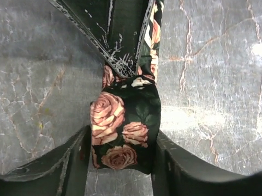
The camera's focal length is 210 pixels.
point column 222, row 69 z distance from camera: 19.2 cm
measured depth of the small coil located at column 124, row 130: 12.1 cm
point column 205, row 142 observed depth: 17.4 cm
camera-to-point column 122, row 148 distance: 12.3 cm
